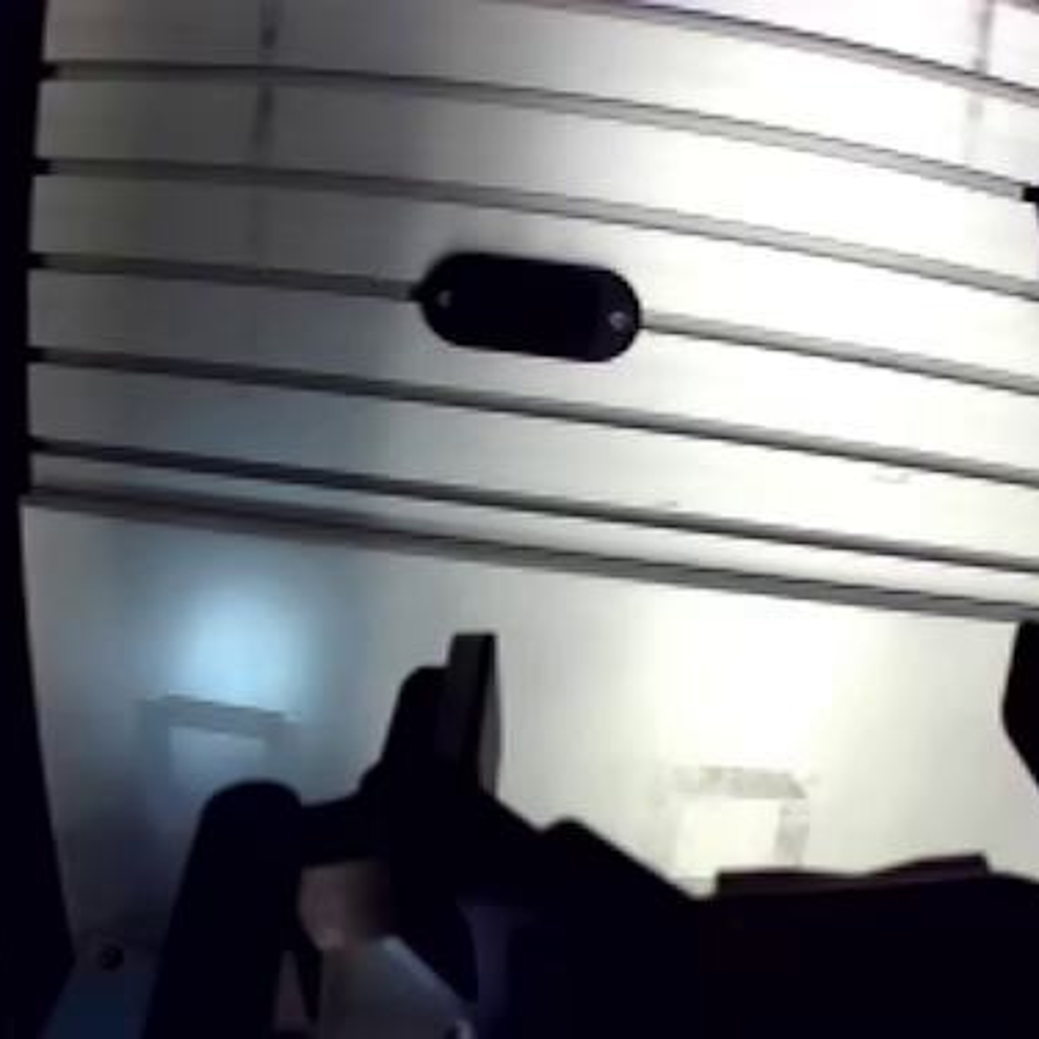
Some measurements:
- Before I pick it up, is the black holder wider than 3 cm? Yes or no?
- yes
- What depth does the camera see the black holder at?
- 48.4 cm
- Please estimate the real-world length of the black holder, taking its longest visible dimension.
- 11.2 cm
